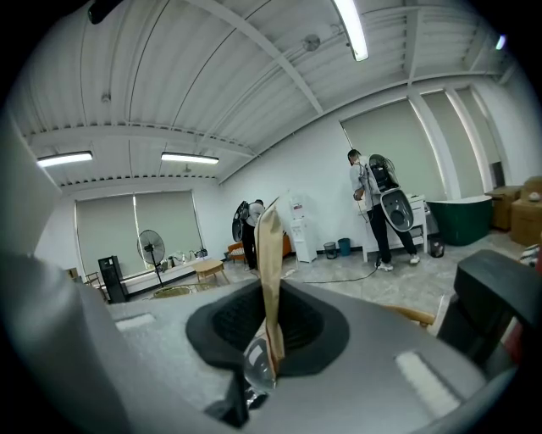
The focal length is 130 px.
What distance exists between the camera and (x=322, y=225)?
2.607 m

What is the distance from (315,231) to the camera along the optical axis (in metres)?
2.717

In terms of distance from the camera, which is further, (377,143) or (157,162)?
(157,162)

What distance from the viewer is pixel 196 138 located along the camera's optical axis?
2057 mm

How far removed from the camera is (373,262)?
1.605 meters

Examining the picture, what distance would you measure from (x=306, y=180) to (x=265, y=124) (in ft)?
5.024

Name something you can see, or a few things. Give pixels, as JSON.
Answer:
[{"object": "glass cup", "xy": [257, 366]}]

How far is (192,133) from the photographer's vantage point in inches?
77.78

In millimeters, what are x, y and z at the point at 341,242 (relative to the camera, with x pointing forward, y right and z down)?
(2275, 1347, 474)

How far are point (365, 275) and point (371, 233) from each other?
62.5 centimetres

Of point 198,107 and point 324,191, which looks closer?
point 198,107

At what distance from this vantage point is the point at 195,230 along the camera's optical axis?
3.805 m

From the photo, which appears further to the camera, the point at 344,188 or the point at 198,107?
the point at 344,188

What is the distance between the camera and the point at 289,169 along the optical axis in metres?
2.906

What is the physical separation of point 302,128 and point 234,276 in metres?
3.640

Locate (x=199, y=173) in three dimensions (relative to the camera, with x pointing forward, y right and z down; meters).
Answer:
(3.729, -2.357, -1.437)

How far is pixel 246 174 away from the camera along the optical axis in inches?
148.45

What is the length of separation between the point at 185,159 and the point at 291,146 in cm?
233.3
